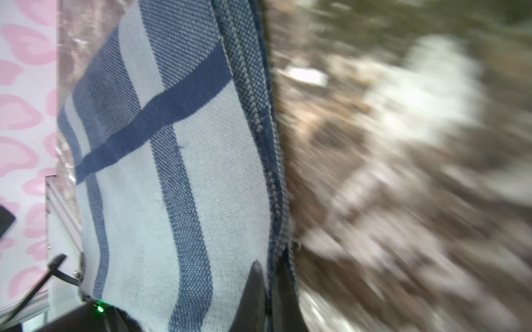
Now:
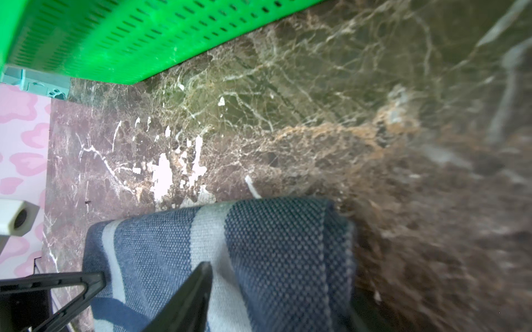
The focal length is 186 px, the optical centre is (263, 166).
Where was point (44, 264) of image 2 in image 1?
[61, 186]
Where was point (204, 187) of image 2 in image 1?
out of view
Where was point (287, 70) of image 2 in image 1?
out of view
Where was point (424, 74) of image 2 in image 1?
out of view
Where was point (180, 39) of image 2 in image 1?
out of view
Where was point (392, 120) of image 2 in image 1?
out of view
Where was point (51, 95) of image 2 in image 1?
out of view
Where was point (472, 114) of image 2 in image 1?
out of view
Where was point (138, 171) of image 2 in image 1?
[309, 77]
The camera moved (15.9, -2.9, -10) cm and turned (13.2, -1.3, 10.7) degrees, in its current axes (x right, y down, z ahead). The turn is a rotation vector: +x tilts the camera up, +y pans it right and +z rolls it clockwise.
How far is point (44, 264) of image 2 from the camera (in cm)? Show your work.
Match in image 1: (61, 186)
Lens distortion: small, but non-square pixels can throw off triangulation
Depth by eye ≈ 41.6 cm
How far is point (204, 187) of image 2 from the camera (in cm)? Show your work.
Match in image 1: out of view, so can't triangulate
Depth by eye ≈ 15.0 cm
